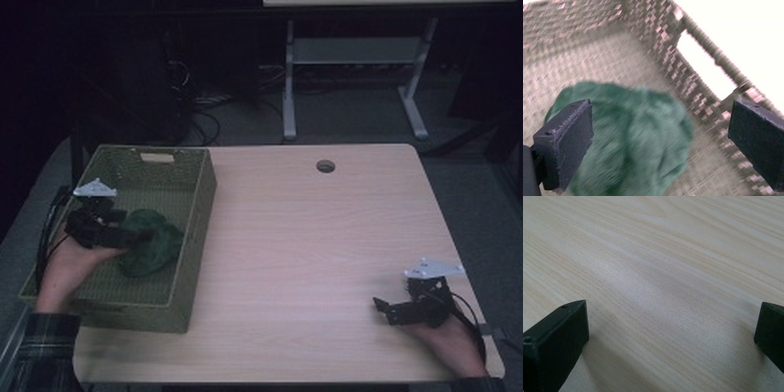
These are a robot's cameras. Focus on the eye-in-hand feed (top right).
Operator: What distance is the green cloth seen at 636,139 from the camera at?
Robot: 6.2 inches
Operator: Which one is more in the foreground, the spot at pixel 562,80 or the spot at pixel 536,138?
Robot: the spot at pixel 536,138
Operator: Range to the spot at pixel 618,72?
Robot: 10.6 inches
